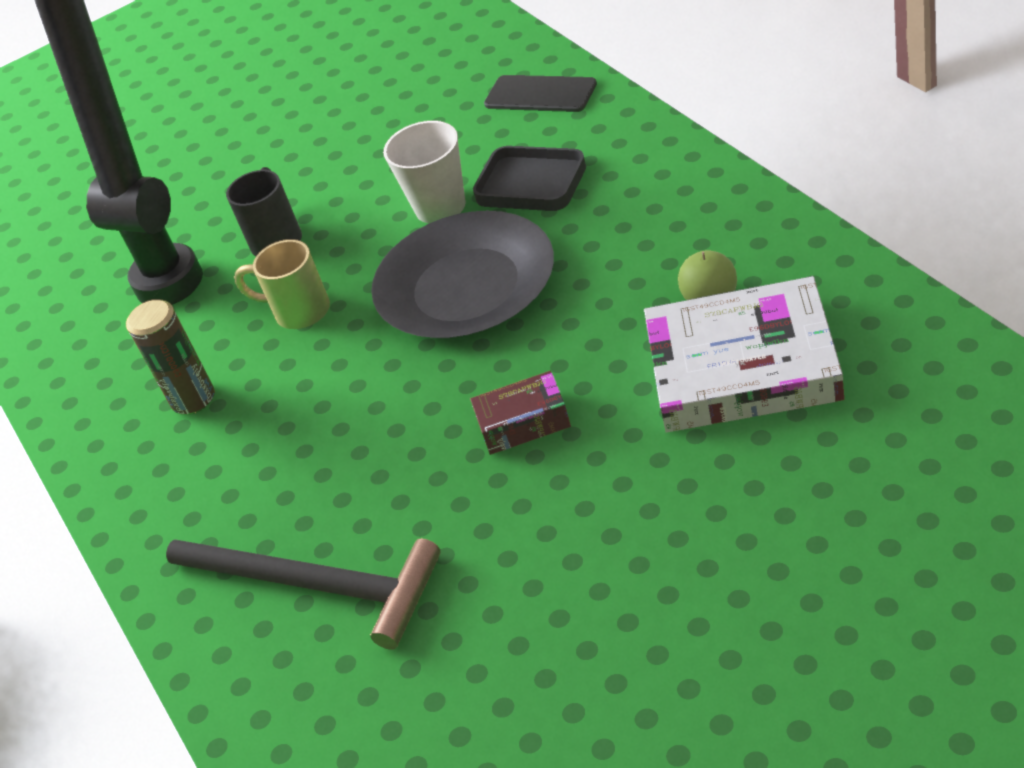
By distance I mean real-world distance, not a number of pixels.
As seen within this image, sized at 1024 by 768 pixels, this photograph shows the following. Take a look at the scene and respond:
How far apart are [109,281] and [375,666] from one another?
2.444 ft

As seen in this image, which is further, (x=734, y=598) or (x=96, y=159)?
(x=96, y=159)

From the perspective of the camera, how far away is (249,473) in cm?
156.3

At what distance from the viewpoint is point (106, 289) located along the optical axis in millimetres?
1847

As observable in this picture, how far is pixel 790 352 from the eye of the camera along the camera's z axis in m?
1.46

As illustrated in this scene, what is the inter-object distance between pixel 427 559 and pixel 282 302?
0.43 meters

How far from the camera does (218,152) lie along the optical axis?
201.0 centimetres

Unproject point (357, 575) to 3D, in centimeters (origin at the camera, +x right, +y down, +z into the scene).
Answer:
(-14.7, 18.3, 139.9)

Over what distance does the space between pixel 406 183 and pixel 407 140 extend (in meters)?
0.07

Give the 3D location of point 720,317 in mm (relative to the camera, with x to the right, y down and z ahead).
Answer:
(216, -69, 1519)

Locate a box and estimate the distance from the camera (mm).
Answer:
[520,412], 1489 mm

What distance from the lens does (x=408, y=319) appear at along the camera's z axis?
65.38 inches

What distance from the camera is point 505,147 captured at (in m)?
1.84

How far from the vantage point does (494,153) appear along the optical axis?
1.84 meters

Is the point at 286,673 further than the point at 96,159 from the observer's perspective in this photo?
No

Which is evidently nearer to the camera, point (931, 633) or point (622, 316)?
point (931, 633)

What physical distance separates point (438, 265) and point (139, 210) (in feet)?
1.15

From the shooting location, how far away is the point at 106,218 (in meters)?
1.72

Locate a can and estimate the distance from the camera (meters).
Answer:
(170,356), 1.583 meters
